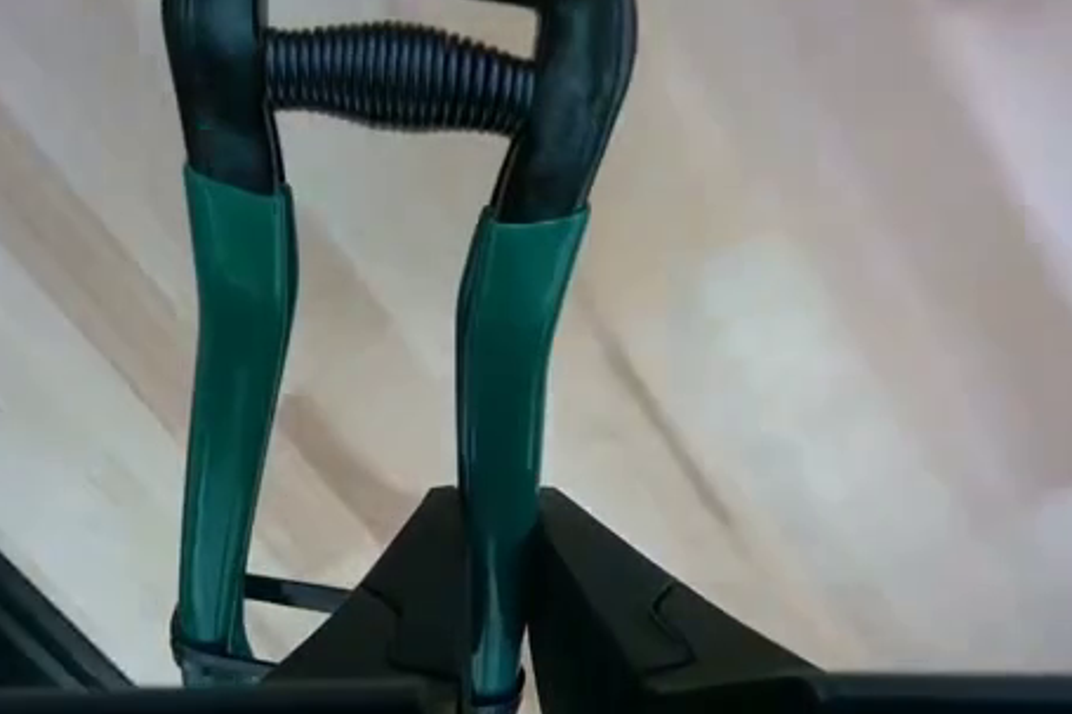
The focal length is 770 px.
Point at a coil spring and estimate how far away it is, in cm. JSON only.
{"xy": [401, 76], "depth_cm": 7.7}
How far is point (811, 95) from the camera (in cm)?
16.5
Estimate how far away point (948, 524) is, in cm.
19.9
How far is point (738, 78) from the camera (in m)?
0.165
